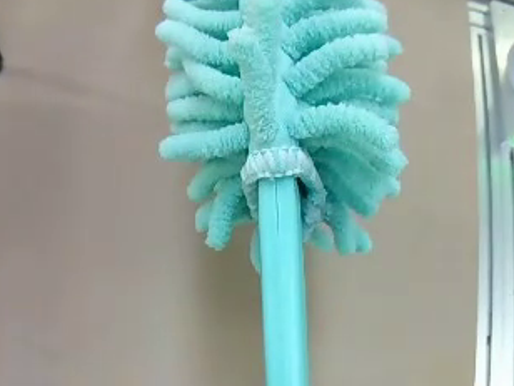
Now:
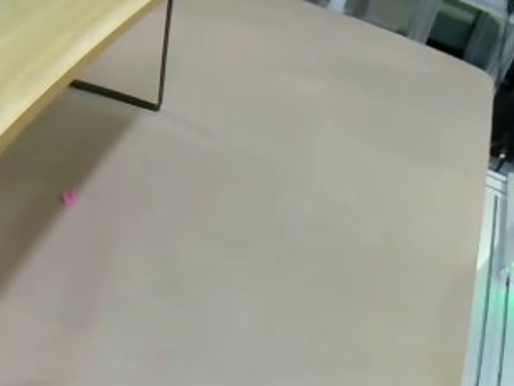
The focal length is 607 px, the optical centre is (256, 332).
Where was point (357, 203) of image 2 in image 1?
hidden
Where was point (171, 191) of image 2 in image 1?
[39, 201]
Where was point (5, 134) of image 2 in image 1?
out of view
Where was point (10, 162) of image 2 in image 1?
out of view
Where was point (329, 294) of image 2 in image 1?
hidden
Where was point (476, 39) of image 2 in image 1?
out of view
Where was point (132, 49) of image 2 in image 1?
out of view
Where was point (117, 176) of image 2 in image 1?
out of view
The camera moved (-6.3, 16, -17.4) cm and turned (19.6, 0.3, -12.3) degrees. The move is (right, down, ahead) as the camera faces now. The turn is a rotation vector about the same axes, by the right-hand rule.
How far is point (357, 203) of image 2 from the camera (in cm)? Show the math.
In image 1: hidden, so can't triangulate
Estimated depth ≈ 63.8 cm
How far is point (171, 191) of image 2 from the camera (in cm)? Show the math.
In image 1: (39, 201)
Lens distortion: too large to triangulate
Estimated depth ≈ 59.8 cm
